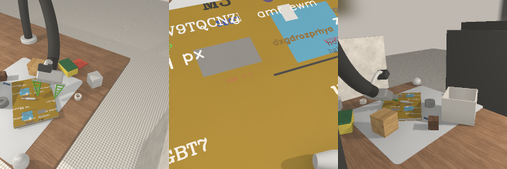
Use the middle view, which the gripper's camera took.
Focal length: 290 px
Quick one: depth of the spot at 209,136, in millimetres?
115 mm or so.
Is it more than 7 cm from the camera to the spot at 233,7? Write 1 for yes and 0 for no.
1
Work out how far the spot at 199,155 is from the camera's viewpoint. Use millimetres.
Around 111 mm.
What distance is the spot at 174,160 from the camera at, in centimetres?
That's 10.9 cm.
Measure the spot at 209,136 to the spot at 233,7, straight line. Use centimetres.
approx 7.3 cm
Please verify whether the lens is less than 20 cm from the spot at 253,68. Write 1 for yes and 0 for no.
1
